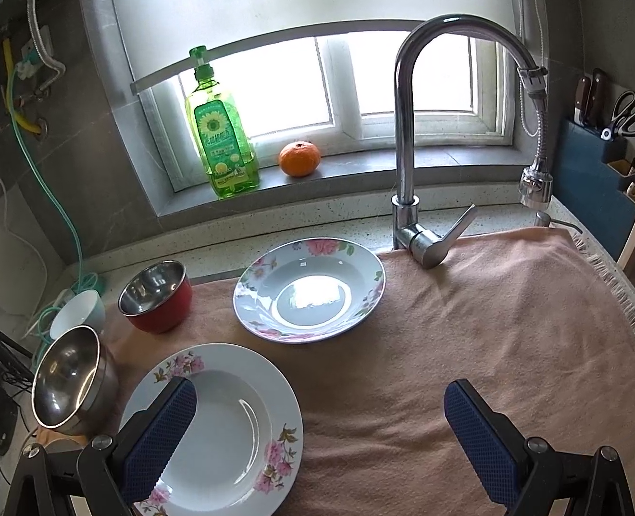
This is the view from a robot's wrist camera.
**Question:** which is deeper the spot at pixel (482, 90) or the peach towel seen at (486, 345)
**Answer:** spot at pixel (482, 90)

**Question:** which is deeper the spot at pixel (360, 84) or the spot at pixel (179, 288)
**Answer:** spot at pixel (360, 84)

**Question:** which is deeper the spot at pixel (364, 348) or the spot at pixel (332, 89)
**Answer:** spot at pixel (332, 89)

